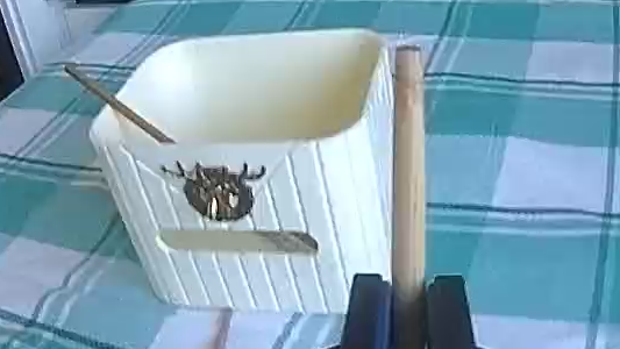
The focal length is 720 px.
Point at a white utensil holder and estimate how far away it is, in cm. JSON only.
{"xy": [263, 211], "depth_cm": 37.3}
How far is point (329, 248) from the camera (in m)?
0.384
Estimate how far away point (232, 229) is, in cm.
38.4
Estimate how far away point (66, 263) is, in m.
0.471
